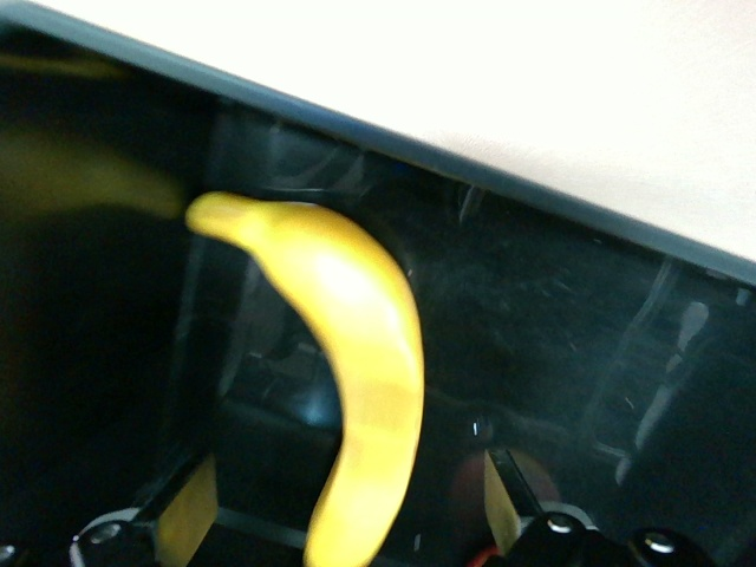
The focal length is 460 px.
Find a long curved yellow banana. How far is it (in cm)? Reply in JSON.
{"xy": [343, 282], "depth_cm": 16.5}
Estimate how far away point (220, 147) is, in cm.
18.4
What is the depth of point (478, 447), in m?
0.229
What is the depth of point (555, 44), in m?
0.160
